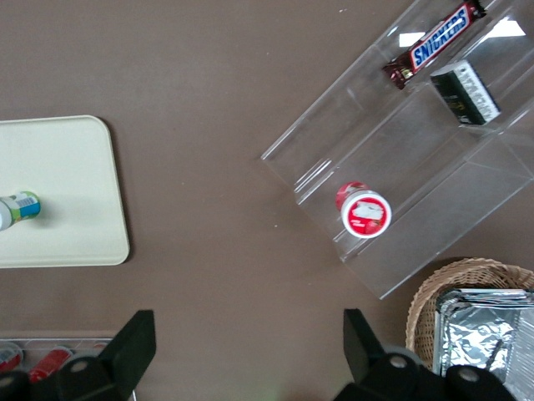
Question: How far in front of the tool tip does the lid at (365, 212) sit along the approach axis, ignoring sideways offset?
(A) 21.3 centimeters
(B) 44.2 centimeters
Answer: (A)

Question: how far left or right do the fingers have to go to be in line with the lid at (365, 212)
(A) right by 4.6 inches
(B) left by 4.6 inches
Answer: (A)

